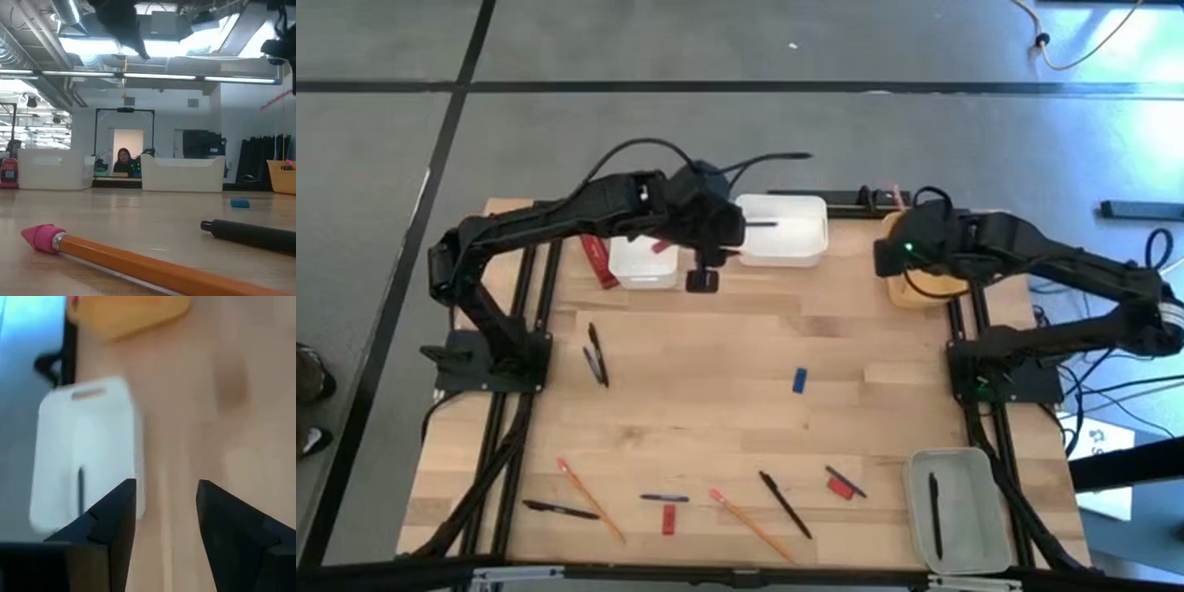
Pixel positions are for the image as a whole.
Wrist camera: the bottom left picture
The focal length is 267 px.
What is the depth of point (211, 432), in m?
0.379
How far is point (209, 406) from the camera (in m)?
0.390
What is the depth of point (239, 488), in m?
0.346
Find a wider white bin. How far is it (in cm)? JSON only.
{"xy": [84, 452], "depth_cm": 43.5}
